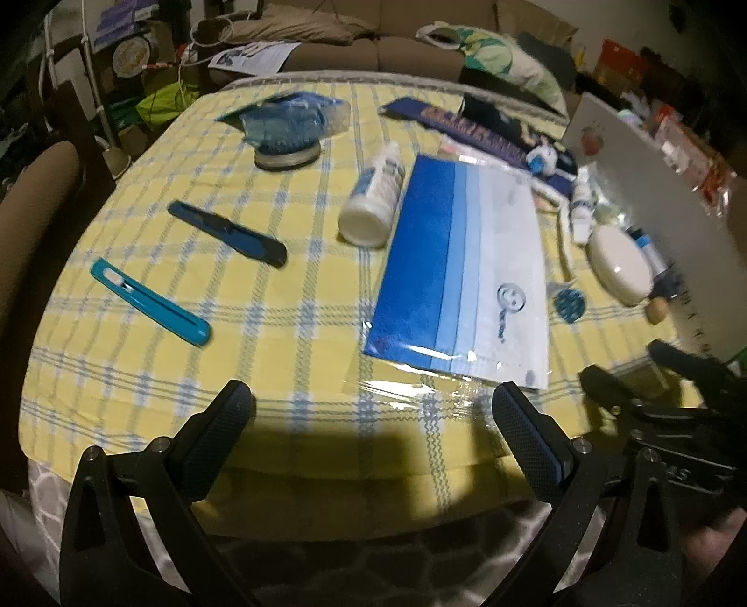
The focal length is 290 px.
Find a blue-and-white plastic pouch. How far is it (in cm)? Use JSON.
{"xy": [460, 266], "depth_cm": 15.5}
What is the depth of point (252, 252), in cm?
16.0
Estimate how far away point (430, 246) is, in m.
0.162
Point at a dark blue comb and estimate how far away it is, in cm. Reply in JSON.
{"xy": [227, 232], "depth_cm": 16.7}
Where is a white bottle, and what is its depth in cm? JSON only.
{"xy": [371, 201], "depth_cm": 15.5}
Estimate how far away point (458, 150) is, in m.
0.251
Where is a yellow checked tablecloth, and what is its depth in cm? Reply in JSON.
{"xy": [187, 364], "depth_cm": 12.3}
